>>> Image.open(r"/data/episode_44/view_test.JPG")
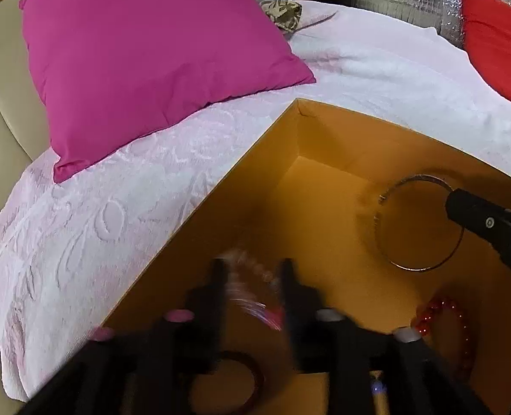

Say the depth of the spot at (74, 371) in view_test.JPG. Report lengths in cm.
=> 5
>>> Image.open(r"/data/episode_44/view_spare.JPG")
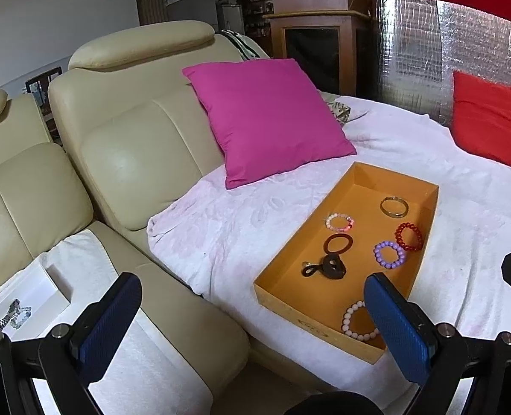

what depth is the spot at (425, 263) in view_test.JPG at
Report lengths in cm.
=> 15
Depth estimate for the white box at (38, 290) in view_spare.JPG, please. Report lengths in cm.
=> 36
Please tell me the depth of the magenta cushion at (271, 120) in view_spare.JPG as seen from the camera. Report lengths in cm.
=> 62
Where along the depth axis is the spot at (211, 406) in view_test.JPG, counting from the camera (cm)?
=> 12
